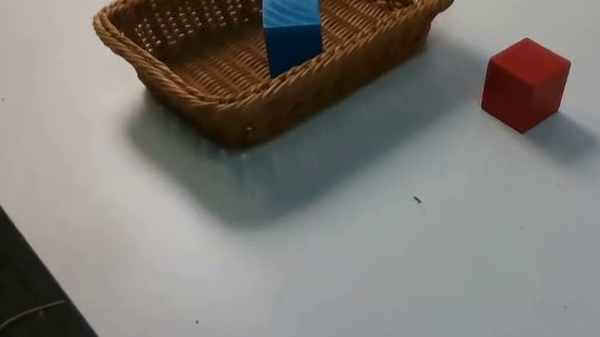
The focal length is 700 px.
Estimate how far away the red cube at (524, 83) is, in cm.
57.3
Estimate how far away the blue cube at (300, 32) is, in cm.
60.0
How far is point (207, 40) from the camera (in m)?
0.683
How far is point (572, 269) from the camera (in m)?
0.502
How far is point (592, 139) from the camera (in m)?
0.599
